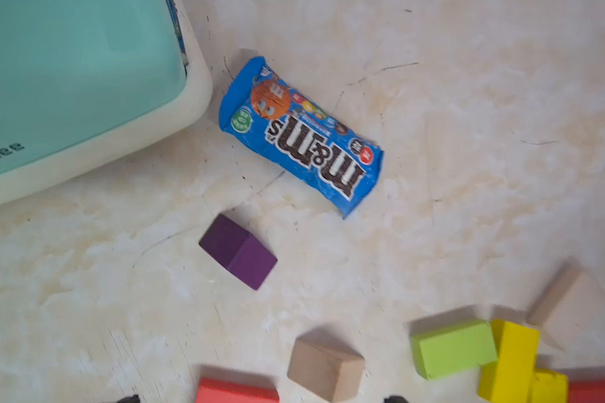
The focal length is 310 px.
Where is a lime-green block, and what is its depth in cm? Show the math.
Position in the image: (449, 350)
Edges: (414, 359), (493, 338)
Size in the image = sqrt((493 - 414)^2 + (359 - 338)^2) = 82 px
True size ≈ 6.4 cm
Distance = focal length * true size / size in the image = 310 * 6.4 / 82 = 24.2 cm
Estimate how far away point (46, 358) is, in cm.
22.8
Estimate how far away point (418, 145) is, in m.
0.264
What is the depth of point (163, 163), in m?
0.244
